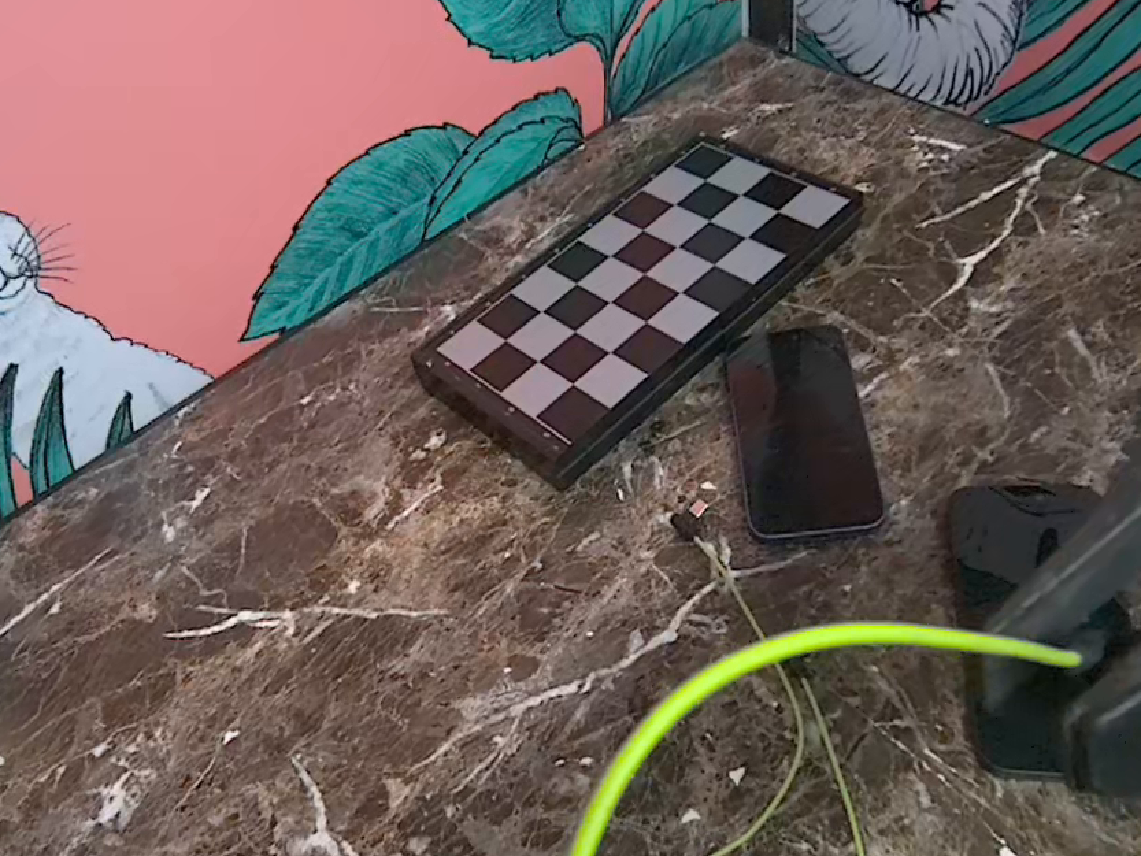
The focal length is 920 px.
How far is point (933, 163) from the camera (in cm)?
65.8
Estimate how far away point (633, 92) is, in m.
0.82
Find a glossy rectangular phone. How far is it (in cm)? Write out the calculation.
Location: (803, 432)
Endpoints: (736, 444), (866, 424)
Size in pixels = √((866 - 736)² + (444 - 424)²) = 132 px
Actual size ≈ 7.2 cm
Distance = focal length · actual size / size in pixels = 920 · 7.2 / 132 = 50.2 cm
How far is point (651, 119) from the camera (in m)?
0.77
